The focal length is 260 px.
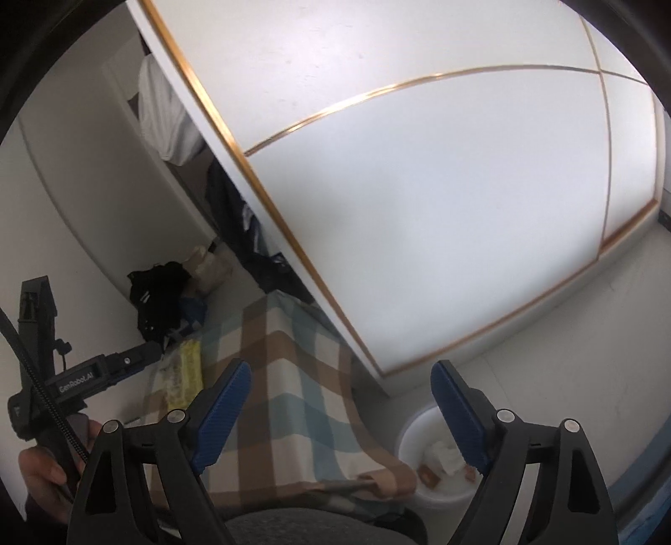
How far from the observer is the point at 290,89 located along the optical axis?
22.7 centimetres

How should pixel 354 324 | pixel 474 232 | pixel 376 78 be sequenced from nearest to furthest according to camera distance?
1. pixel 376 78
2. pixel 474 232
3. pixel 354 324

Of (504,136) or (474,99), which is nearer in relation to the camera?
(474,99)

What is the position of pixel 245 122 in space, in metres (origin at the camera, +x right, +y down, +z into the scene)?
(-0.114, -0.199, 0.243)

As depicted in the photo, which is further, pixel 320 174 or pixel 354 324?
pixel 354 324

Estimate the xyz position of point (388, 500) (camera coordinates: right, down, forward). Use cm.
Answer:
(6.8, 30.1, 27.6)

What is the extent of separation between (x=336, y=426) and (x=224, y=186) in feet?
1.622

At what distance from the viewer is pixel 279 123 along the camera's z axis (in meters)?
0.252

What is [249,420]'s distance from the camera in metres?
0.323

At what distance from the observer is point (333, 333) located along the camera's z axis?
1.863 ft

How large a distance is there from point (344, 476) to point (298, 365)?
189 millimetres

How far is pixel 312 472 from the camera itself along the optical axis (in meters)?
0.246

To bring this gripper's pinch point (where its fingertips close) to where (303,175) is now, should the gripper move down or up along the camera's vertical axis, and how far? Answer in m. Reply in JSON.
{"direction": "up", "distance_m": 0.180}

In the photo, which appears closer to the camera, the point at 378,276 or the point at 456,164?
the point at 456,164

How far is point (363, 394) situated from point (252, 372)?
43.7 cm

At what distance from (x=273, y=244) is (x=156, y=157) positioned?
8.268 ft

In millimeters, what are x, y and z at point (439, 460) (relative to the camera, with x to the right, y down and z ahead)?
(224, 390, 469)

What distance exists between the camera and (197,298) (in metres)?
1.556

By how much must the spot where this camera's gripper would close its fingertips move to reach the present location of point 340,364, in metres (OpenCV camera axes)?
(-0.004, 0.116, 0.394)

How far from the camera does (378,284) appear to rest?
1.402ft

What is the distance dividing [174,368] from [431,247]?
1.804ft

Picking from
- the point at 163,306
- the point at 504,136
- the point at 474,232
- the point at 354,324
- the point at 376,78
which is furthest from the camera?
the point at 163,306

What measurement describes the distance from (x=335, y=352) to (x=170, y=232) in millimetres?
2102

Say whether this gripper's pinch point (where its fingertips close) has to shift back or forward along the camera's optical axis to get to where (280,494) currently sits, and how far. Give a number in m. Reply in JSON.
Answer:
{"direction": "forward", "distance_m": 0.096}

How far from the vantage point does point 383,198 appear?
1.094ft

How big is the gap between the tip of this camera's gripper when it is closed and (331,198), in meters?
0.251

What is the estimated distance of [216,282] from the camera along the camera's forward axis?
68.51 inches
